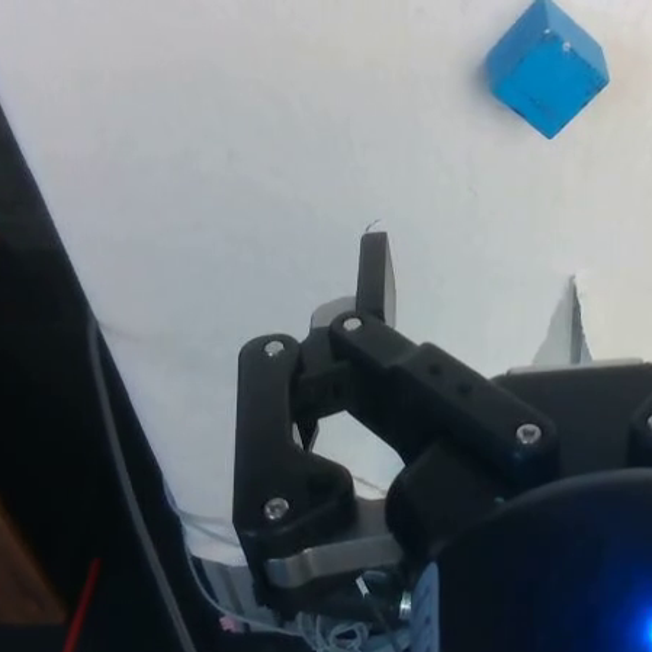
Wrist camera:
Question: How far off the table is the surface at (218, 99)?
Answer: 0.0 cm.

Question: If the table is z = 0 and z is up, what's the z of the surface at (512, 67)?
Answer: 4.9 cm.

